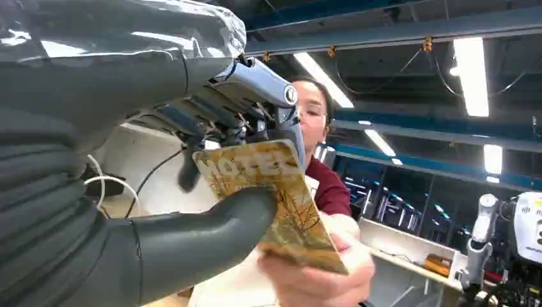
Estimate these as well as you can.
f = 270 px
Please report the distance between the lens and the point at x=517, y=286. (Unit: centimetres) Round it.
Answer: 133 cm
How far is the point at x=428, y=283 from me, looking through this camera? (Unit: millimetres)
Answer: 2089 mm
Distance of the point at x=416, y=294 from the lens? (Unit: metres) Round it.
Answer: 2.08 m
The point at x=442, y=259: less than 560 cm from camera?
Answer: yes
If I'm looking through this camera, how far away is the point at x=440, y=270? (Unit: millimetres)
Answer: 2216 mm
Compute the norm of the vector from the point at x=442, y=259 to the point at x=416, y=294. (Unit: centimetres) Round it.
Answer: 43 cm
